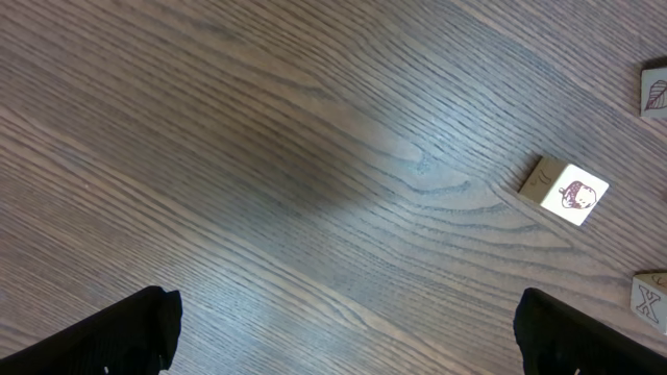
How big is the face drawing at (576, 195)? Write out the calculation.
True size ≈ 2.0 cm
Opposite edges: (563, 195), (595, 195)
Size in the image = 595 − 563 = 32 px
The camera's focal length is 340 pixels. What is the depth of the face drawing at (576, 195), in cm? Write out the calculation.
Depth = focal length × true size / size in the image = 340 × 2.0 / 32 = 21.2 cm
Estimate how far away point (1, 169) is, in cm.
23.9
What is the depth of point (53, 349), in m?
0.061
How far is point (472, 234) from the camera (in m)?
0.246
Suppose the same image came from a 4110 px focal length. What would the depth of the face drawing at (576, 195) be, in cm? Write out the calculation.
Depth = focal length × true size / size in the image = 4110 × 2.0 / 32 = 256.9 cm
